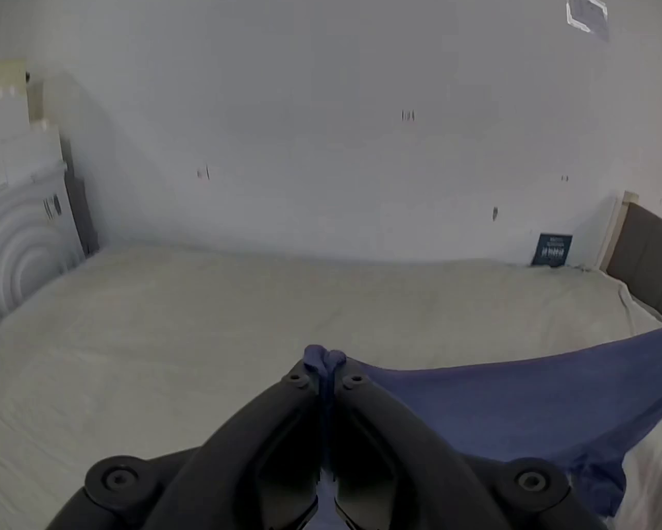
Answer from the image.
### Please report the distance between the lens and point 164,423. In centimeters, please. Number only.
40.3

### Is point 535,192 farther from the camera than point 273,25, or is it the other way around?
point 535,192

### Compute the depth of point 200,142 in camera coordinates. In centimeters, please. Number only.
82.6

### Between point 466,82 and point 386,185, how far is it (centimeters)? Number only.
40.6

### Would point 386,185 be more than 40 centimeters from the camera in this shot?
Yes

